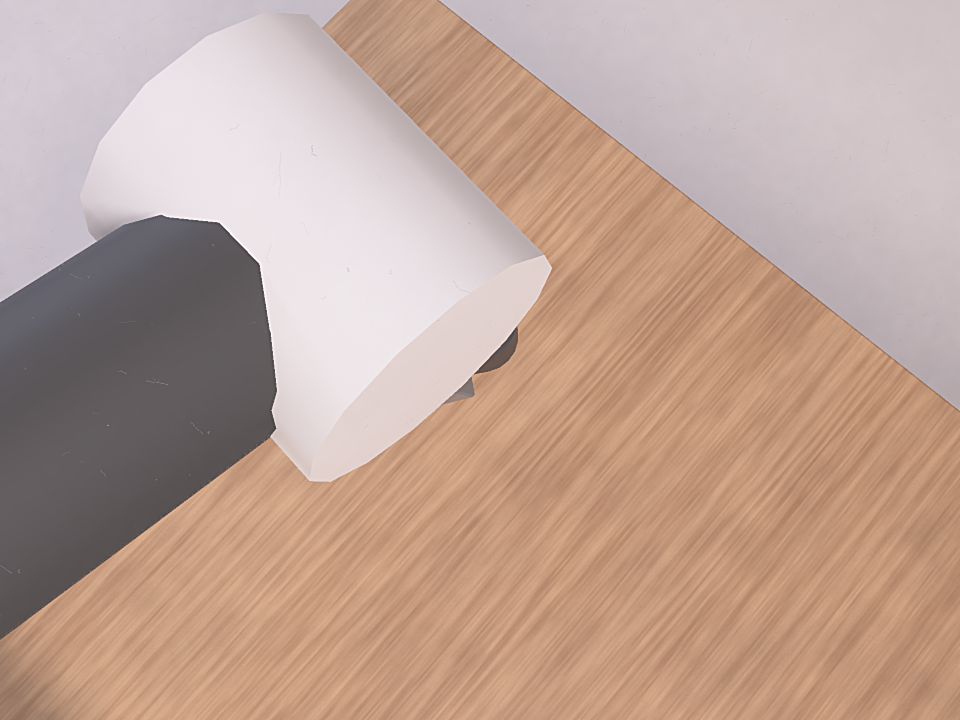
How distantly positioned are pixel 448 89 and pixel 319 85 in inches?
23.76

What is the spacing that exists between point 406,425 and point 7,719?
1.801 ft

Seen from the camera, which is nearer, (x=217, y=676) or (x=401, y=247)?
(x=401, y=247)

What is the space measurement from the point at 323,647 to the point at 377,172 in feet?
1.822

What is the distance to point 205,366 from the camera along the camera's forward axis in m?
0.352

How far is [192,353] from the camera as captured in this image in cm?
35.0

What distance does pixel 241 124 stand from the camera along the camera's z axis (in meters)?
0.366

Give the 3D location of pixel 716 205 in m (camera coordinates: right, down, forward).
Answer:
(0.304, -0.199, 1.601)

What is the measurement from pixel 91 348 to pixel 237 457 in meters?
0.058

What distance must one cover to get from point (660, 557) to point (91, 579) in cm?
39.7

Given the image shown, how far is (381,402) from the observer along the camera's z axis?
0.379 metres

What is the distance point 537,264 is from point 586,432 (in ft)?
1.699

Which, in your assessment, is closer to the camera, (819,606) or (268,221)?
(268,221)

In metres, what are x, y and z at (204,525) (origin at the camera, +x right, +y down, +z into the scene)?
(-0.194, 0.117, 0.877)

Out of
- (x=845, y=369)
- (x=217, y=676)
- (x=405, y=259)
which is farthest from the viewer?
(x=845, y=369)

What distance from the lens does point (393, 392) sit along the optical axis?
0.381m

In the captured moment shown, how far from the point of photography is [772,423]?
0.900 meters

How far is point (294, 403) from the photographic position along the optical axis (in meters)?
0.366

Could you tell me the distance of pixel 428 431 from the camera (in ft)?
2.940

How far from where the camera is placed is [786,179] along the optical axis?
5.287ft

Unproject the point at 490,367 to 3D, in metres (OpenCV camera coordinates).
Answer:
(0.005, 0.003, 0.548)

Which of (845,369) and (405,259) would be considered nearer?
(405,259)

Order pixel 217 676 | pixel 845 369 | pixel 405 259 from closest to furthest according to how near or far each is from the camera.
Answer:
1. pixel 405 259
2. pixel 217 676
3. pixel 845 369
